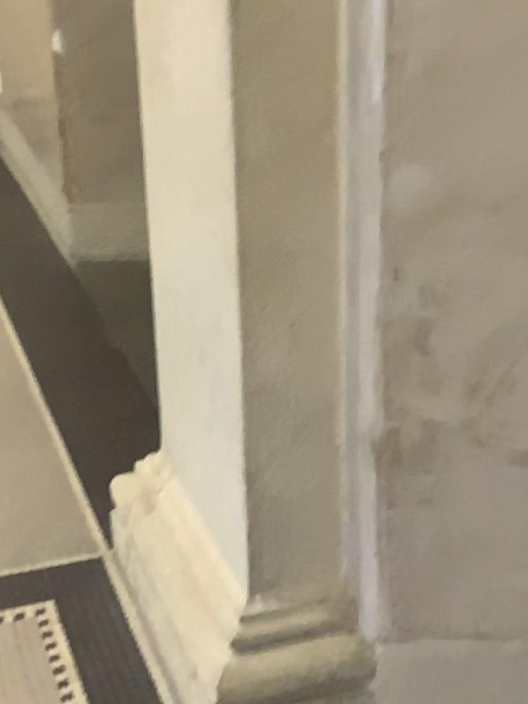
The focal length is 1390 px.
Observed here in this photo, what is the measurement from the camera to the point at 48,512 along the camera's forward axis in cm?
302

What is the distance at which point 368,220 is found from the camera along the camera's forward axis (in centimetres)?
193

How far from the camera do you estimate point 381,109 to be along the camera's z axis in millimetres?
1865

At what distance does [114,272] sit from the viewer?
4.37m

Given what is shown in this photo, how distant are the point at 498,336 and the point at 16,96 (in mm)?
3180

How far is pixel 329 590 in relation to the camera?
221 centimetres

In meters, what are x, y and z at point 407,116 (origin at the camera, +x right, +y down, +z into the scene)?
(0.19, -0.32, 1.87)

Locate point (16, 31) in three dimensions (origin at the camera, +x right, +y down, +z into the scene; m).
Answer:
(-0.85, -1.10, 4.68)

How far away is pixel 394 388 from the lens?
6.65 feet

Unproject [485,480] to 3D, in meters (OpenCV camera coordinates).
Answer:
(0.33, 0.19, 2.09)

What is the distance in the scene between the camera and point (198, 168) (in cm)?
204

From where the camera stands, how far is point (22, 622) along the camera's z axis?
2623mm

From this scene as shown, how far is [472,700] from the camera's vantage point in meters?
2.25
